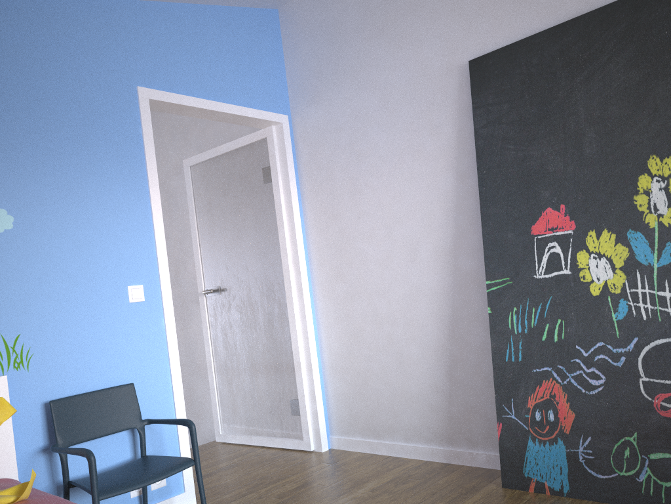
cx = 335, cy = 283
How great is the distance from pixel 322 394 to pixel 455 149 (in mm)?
1706

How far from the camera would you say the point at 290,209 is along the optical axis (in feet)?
12.0

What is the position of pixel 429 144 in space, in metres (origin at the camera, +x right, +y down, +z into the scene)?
(0.49, -0.73, 3.04)

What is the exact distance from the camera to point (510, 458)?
2.62 meters

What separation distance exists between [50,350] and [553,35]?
2578mm

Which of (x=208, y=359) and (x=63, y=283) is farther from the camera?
(x=208, y=359)

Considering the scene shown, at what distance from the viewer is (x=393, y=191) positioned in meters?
3.22

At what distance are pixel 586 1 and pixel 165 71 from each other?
2.05 metres

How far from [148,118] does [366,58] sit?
1250mm

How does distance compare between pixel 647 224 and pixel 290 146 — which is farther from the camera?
pixel 290 146

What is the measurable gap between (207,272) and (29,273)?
5.73ft

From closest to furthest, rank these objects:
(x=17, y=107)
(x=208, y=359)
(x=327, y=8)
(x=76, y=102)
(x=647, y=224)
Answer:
1. (x=647, y=224)
2. (x=17, y=107)
3. (x=76, y=102)
4. (x=327, y=8)
5. (x=208, y=359)

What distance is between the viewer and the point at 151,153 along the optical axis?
294 cm

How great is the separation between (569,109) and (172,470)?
227 cm

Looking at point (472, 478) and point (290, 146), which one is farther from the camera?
point (290, 146)

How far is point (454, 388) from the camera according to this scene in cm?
304

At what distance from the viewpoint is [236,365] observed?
404 cm

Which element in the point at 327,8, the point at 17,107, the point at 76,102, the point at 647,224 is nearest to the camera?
the point at 647,224

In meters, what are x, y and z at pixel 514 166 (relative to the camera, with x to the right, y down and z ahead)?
(0.82, -0.53, 2.64)

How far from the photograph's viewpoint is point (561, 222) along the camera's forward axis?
2491 mm

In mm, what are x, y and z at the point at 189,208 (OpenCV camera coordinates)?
(-1064, -551, 4236)

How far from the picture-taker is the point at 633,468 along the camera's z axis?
7.44 ft

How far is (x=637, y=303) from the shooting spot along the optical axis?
2277 mm
